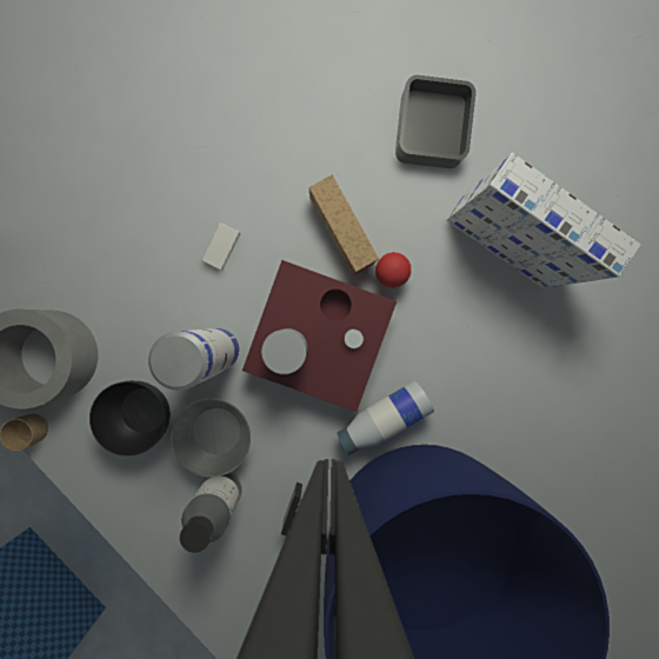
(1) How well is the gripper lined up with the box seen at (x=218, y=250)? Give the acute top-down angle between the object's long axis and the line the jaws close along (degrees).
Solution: 65°
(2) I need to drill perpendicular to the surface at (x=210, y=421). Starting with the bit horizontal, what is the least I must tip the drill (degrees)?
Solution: 90°
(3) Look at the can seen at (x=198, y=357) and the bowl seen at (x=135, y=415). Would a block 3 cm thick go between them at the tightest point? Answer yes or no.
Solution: yes
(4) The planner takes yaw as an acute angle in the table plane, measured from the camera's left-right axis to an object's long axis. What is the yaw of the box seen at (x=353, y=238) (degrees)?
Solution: 61°
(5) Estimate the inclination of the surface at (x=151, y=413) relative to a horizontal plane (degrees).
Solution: 0°
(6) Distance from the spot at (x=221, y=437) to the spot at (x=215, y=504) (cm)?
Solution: 8 cm
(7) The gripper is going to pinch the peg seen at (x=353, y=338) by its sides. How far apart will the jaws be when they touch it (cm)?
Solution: 2 cm
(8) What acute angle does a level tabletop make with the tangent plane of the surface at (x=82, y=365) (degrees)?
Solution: 90°
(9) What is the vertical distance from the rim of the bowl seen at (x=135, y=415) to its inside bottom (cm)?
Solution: 4 cm
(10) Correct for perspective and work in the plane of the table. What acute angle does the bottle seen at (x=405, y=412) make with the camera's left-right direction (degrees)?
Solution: 30°
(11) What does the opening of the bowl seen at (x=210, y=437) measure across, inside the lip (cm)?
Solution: 9 cm
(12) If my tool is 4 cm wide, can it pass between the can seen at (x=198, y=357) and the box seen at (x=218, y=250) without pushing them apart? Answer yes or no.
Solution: yes
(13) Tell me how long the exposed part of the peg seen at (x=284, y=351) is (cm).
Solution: 5 cm
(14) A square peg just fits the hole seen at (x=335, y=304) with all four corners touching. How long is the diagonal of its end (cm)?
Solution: 4 cm
